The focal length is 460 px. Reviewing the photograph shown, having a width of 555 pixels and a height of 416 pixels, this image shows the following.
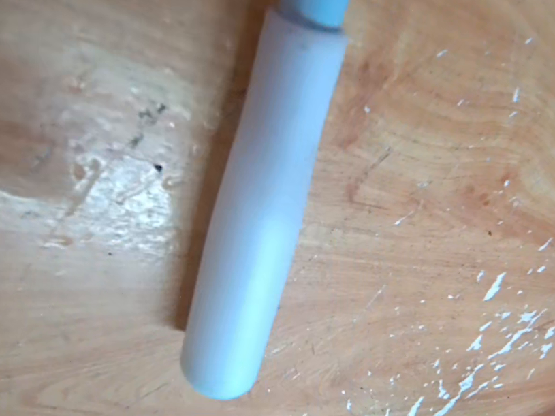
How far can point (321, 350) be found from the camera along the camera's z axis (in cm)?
20.1

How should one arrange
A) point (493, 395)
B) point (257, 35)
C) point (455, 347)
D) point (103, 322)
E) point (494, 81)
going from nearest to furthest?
1. point (257, 35)
2. point (103, 322)
3. point (494, 81)
4. point (455, 347)
5. point (493, 395)

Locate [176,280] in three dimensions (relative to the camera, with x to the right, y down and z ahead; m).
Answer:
(-0.030, 0.021, 0.135)

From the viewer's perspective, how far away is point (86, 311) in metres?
0.125

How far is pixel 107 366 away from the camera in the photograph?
0.142 m

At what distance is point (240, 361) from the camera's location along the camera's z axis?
132mm

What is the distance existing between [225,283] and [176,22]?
5.9cm

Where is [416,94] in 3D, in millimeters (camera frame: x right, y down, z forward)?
(40, -30, 139)

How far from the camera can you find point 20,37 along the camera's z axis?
0.084 m

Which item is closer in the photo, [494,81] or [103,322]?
[103,322]

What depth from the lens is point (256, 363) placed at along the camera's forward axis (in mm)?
138

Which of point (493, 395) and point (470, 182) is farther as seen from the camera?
point (493, 395)

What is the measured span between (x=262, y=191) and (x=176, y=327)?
64mm

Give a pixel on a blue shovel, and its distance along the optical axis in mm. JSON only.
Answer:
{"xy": [261, 197], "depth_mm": 107}

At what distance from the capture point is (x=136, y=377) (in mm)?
152

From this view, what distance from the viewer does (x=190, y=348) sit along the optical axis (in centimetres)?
13.4

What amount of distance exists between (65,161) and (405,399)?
0.263 m

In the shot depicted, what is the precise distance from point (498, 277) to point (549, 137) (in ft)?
0.275
